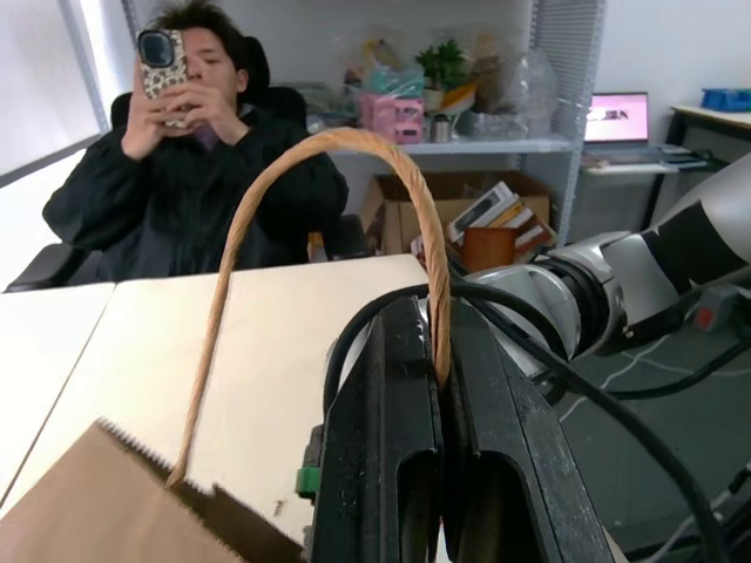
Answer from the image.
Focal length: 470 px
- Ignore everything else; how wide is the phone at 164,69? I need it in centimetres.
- Roughly 7.8 cm.
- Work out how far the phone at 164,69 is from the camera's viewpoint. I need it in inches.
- Estimated at 31.2 in.
